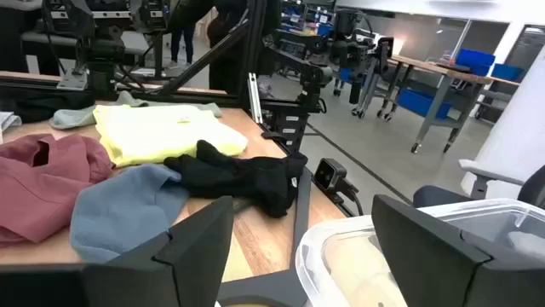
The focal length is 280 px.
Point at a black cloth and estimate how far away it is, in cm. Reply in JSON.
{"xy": [218, 175], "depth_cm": 39.6}
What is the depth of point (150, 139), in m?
0.464
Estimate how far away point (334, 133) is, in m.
3.540
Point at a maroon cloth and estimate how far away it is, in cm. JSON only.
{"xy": [49, 166], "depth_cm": 32.5}
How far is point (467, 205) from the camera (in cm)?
22.4
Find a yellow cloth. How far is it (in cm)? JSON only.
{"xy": [150, 133], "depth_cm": 48.1}
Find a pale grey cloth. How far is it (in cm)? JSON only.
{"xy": [69, 118], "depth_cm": 50.9}
